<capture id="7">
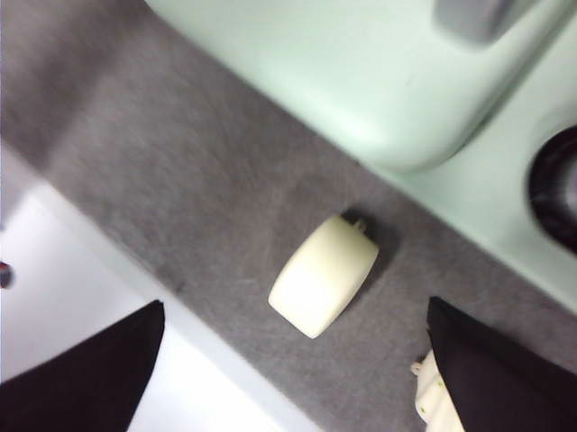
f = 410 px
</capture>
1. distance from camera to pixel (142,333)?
~0.106 m
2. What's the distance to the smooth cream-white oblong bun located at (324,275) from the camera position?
~0.202 m
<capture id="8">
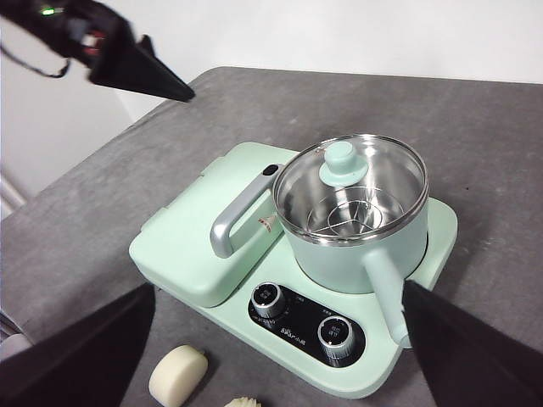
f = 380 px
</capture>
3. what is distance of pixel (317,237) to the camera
~0.352 m
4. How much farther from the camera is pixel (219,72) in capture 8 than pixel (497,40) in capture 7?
0.946 m
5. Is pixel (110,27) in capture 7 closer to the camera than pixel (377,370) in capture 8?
Yes
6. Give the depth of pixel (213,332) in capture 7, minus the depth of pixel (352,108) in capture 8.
-0.503 m
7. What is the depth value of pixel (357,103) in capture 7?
~0.148 m
